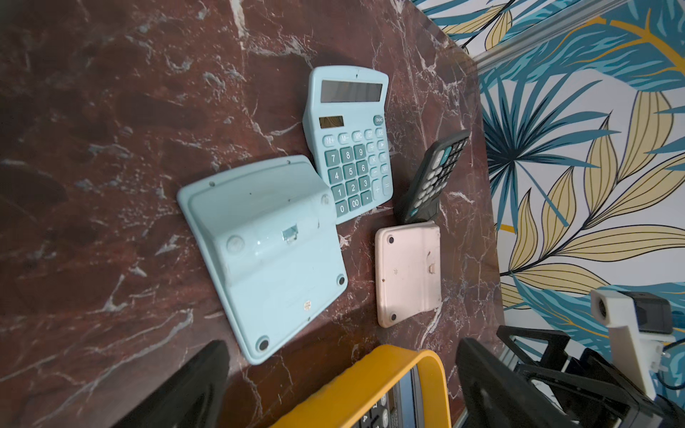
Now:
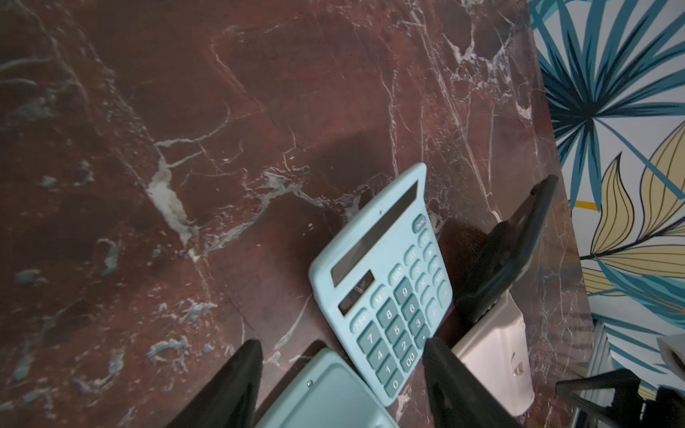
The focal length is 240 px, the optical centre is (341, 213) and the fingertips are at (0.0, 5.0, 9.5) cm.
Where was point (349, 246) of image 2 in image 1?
[335, 78]
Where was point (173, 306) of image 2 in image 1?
[223, 62]
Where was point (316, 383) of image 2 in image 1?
[292, 163]
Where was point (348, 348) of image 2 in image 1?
[318, 152]
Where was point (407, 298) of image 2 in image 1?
[361, 160]
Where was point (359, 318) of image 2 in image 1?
[329, 138]
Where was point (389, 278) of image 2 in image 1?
[352, 134]
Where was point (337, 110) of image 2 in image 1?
[341, 37]
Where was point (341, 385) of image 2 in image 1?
[307, 172]
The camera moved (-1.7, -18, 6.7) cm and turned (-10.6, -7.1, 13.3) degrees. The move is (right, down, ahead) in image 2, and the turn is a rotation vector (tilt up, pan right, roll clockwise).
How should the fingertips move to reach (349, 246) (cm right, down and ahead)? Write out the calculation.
In image 1: (335, 78)
Lens distortion: small, but non-square pixels can throw off triangulation
Depth by eye ≈ 14.2 cm
Right of the camera = (x - centre x) × depth / focal length = (349 - 341) × 14.2 / 240 = 0.5 cm
Down from the camera = (y - centre y) × depth / focal length = (246 - 213) × 14.2 / 240 = 2.0 cm
From the fingertips = (right, down, depth) - fingertips = (0.5, 2.0, 14.2) - (0.0, 5.0, 9.5) = (0.5, -3.0, 4.7) cm
Is that point where the fingertips would close? no
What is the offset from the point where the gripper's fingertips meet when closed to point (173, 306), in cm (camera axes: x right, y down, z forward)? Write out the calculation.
In image 1: (223, 62)
Lens distortion: small
Without the rotation = (223, 62) rotated by (10.6, 7.1, -13.3) degrees = (207, 37)
Parallax in y = 37 - 306 = -269 px
Pixels from centre = 37 - 213 = -176 px
Depth = (focal length × move down - pixels from centre × move ahead) / parallax = (240 × (-18) - (-176) × 6.7) / (-269) = (-4320 - (-1179.2)) / (-269) = -3140.8 / (-269) = 11.7 cm
Right of the camera ≈ -8.2 cm
Down from the camera ≈ 4.3 cm
From the fingertips = (right, down, depth) - fingertips = (-8.2, 4.3, 11.7) - (0.0, 5.0, 9.5) = (-8.2, -0.7, 2.2) cm
Is that point where the fingertips would close? no
